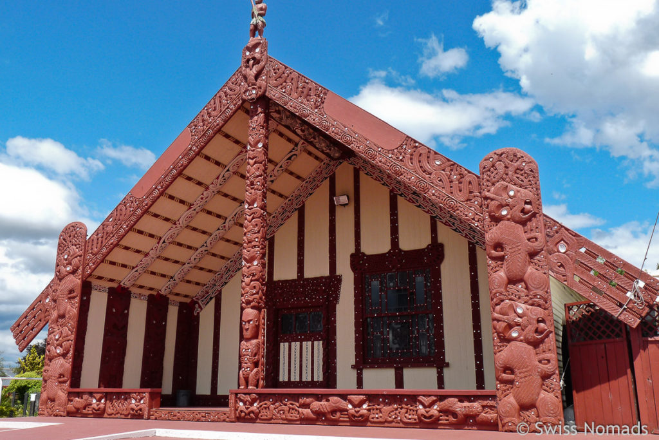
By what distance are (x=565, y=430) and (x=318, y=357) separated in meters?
4.89

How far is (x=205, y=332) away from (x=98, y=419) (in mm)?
3426

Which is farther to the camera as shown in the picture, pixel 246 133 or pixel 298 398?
pixel 246 133

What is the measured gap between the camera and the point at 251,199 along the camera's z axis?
7379 millimetres

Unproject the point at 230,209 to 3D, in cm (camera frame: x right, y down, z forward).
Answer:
(-177, -19, 984)

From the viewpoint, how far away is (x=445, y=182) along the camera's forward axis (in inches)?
245

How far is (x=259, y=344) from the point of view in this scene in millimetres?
6801

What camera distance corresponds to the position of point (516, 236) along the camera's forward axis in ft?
18.6

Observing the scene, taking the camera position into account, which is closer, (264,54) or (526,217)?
(526,217)

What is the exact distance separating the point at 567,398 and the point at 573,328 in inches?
48.6

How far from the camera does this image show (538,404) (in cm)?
513

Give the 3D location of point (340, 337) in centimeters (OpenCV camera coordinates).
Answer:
(18, 197, 926)

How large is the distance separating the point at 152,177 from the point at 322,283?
3346 mm

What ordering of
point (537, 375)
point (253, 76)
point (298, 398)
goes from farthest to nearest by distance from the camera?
point (253, 76)
point (298, 398)
point (537, 375)

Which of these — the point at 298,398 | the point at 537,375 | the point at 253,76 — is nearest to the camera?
the point at 537,375

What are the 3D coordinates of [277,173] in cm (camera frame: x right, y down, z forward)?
(-89, -80, 952)

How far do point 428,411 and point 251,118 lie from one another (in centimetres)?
457

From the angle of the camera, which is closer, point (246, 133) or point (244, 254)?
point (244, 254)

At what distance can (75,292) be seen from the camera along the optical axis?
8.82 m

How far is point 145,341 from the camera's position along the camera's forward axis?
1007 centimetres

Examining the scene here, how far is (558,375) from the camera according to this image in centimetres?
518

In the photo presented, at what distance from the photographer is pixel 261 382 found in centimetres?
669

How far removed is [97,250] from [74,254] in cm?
49
